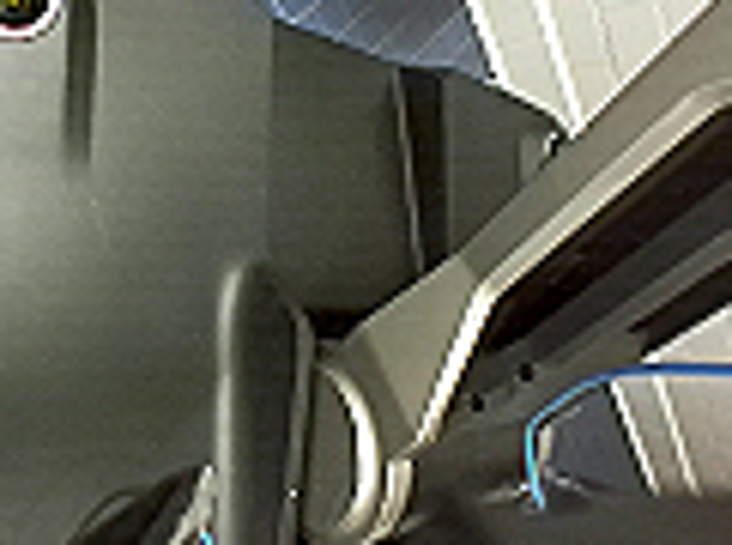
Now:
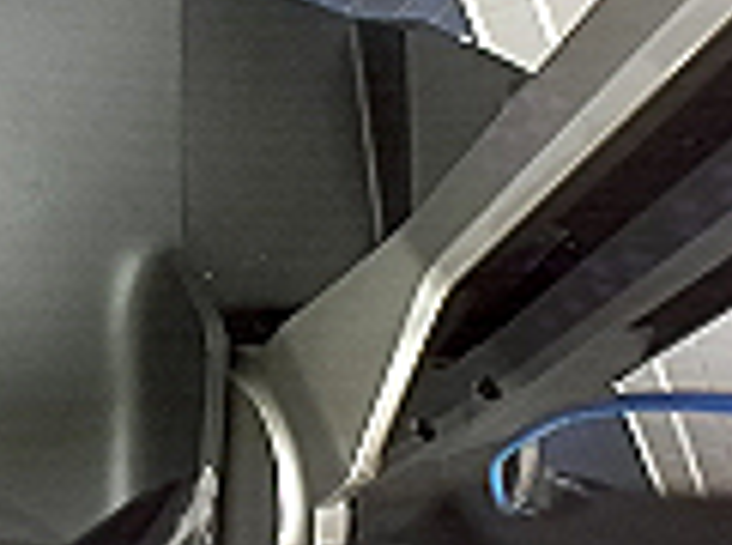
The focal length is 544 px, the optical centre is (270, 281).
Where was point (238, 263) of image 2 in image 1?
[306, 275]
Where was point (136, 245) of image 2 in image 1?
[238, 258]
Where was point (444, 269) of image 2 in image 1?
[493, 282]
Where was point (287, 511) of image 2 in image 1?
[364, 466]
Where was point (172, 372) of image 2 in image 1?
[267, 360]
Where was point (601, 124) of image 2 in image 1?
[613, 182]
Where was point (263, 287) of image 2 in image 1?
[324, 296]
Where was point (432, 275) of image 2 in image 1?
[485, 286]
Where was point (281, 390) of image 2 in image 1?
[357, 372]
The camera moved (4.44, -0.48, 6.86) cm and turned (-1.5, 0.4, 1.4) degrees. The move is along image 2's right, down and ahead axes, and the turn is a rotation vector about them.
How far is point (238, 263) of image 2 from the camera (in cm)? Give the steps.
In image 1: (306, 275)
Lens distortion: small
With the camera's turn undone = (306, 275) rotated by (1.5, -0.4, -1.4) degrees = (302, 260)
Parallax in x = 302 − 238 = 64 px
Pixels from centre = 302 − 270 = 32 px
Depth = (focal length × move right − pixels from centre × move ahead) ÷ parallax = (544 × 4.44 − 32 × 6.86) ÷ 64 = (2415.36 − 219.52) ÷ 64 = 2195.84 ÷ 64 = 34.3 cm
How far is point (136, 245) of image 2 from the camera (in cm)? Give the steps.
In image 1: (238, 258)
Lens distortion: small
With the camera's turn undone = (238, 258) rotated by (1.5, -0.4, -1.4) degrees = (233, 245)
Parallax in x = 233 − 136 = 97 px
Pixels from centre = 233 − 270 = -37 px
Depth = (focal length × move right − pixels from centre × move ahead) ÷ parallax = (544 × 4.44 − (-37) × 6.86) ÷ 97 = (2415.36 − (-253.82)) ÷ 97 = 2669.18 ÷ 97 = 27.5 cm
